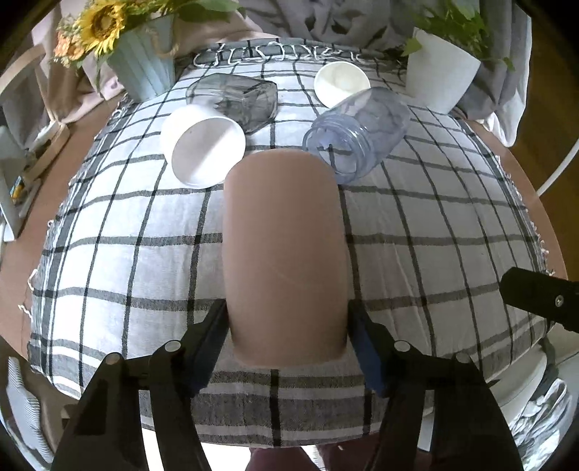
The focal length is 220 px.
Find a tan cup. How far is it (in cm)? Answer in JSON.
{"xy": [285, 254], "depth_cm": 9.4}
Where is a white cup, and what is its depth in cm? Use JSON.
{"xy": [203, 146], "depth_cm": 16.5}
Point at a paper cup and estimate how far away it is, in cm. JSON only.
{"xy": [342, 83], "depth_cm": 22.0}
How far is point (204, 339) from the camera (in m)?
0.080
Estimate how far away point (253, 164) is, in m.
0.108
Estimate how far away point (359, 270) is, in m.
0.157
